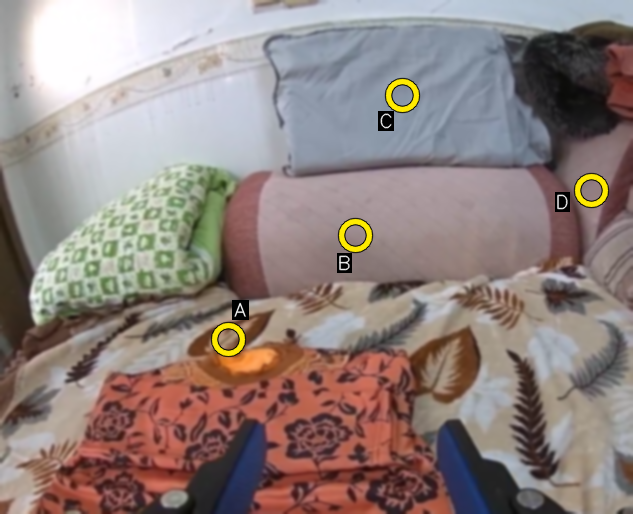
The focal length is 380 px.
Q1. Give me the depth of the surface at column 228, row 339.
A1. 0.622 m

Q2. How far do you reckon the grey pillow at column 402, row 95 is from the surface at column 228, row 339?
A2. 0.640 m

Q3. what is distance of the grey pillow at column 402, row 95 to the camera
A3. 0.788 m

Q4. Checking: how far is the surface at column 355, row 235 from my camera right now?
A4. 0.747 m

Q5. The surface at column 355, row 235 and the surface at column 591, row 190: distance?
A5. 0.584 m

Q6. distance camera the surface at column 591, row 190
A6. 0.705 m

